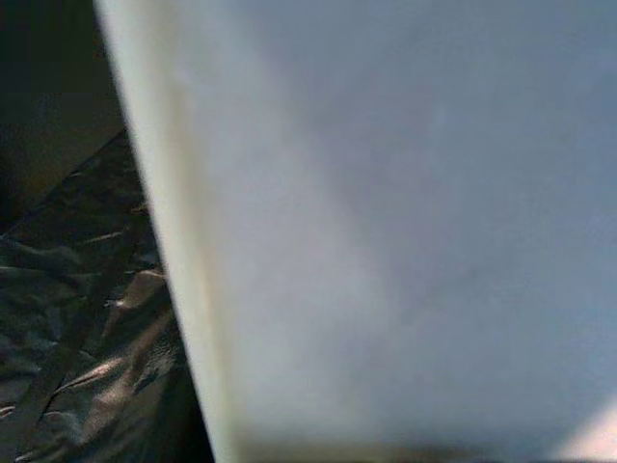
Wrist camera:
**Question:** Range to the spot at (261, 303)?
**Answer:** 8.1 cm

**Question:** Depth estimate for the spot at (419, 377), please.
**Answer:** 7.8 cm

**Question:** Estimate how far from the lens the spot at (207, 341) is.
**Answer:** 8.8 cm

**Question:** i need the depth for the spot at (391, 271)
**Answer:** 7.5 cm

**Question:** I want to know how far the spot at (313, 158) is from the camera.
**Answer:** 7.3 cm

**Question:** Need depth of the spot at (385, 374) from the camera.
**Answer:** 8.0 cm

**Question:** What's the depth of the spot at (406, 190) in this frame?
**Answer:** 7.1 cm

